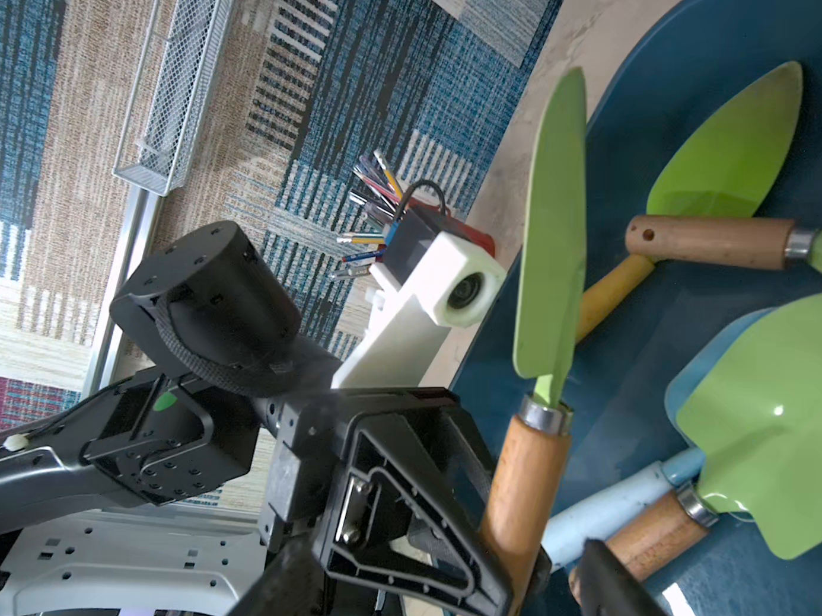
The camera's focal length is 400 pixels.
To move the shovel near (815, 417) onto the spot of the yellow handle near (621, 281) by the shortest path, which way does it go in the image, left or right?
A) left B) right
Answer:
A
Suppose I mirror this picture across its vertical axis. Would the yellow handle then appear on the right or left?
A) right B) left
Answer:
B
If you index the photo as a matrix with rows counted from the top, does the shovel sit in an earlier row than the yellow handle?
A) yes B) no
Answer:
B
Suppose a leash fixed at the camera lets a toy go as far as the yellow handle at most. Could the toy get to the shovel?
A) no B) yes
Answer:
B
Coming at the shovel from the side nearest the gripper: is that from the right or left in the image?
A) left B) right
Answer:
A
